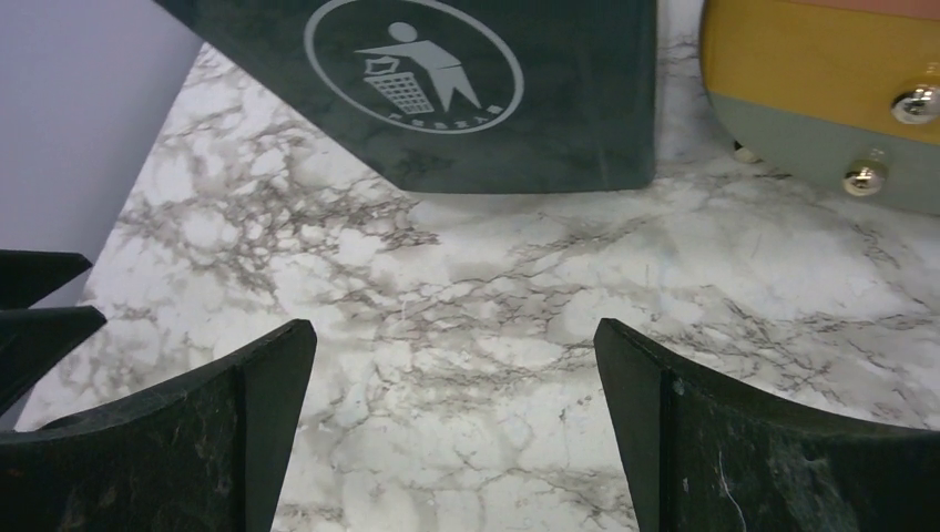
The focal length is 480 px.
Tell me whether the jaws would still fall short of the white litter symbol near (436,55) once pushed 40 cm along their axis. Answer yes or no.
No

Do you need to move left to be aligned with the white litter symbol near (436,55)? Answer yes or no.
Yes

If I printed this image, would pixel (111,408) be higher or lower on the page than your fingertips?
Lower

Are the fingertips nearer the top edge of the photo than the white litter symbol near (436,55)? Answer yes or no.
No

